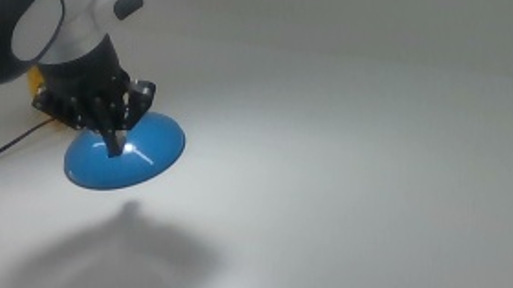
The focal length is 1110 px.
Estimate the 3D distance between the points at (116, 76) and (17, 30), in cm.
19.9
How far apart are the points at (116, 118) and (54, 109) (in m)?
0.064
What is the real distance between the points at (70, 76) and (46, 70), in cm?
2.3
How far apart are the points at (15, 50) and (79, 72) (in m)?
0.148
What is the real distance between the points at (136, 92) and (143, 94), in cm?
0.8
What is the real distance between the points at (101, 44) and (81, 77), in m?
0.037
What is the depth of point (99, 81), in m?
1.088
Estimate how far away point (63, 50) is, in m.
1.031
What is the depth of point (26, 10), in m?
0.917
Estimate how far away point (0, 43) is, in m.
0.905
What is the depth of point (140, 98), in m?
1.129
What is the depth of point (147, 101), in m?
1.127
